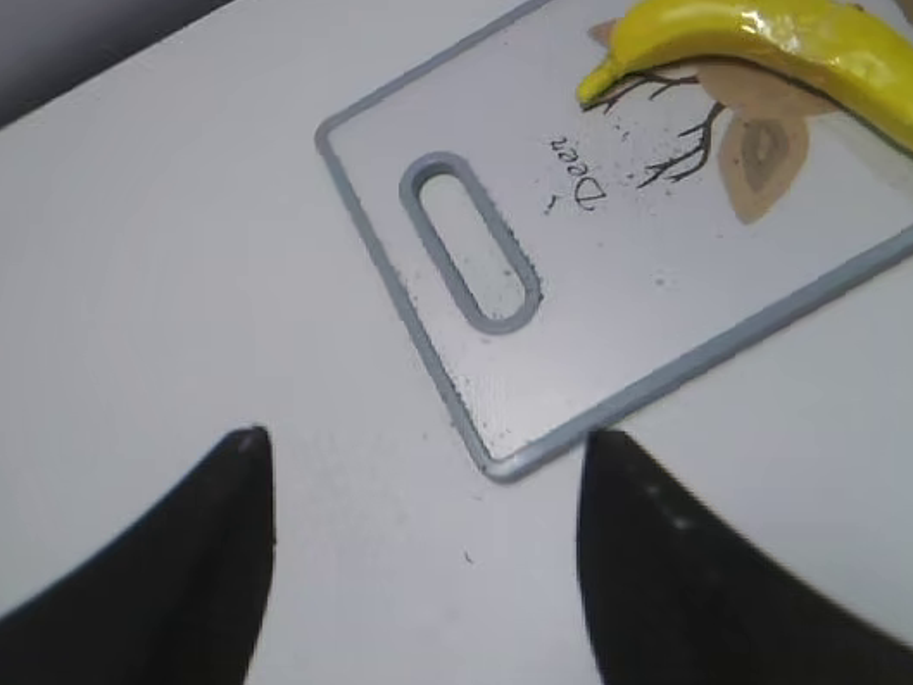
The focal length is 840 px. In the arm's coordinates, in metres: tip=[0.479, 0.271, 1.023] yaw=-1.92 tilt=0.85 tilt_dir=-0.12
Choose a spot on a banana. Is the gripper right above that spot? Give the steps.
Banana: pixel (827, 43)
Where the gripper would land: (570, 626)
Offset right in the image ≈ 0.133 m
Offset up in the image ≈ 0.237 m
Image right, in the arm's axes = (cos(yaw), sin(yaw)) = (cos(-1.92), sin(-1.92)) = (-0.342, -0.940)
Image up, in the arm's axes = (-sin(yaw), cos(yaw)) = (0.940, -0.342)
Move = offset right * image right + offset up * image up = 0.133 * (-0.342, -0.940) + 0.237 * (0.940, -0.342) = (0.177, -0.206) m
Goal = tip + move = (0.479, 0.271) + (0.177, -0.206) = (0.656, 0.065) m
Distance to move = sqrt(0.177^2 + (-0.206)^2) = 0.272 m
Lined up (within 0.02 m)? 0.272 >= 0.02, so no
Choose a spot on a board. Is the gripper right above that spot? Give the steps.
Board: pixel (663, 225)
Where the gripper would land: (570, 626)
Offset right in the image ≈ 0.056 m
Offset up in the image ≈ 0.171 m
Image right, in the arm's axes = (cos(yaw), sin(yaw)) = (cos(-1.92), sin(-1.92)) = (-0.342, -0.940)
Image up, in the arm's axes = (-sin(yaw), cos(yaw)) = (0.940, -0.342)
Move = offset right * image right + offset up * image up = 0.056 * (-0.342, -0.940) + 0.171 * (0.940, -0.342) = (0.142, -0.111) m
Goal = tip + move = (0.479, 0.271) + (0.142, -0.111) = (0.621, 0.160) m
Distance to move = sqrt(0.142^2 + (-0.111)^2) = 0.180 m
Lined up (within 0.02 m)? 0.180 >= 0.02, so no
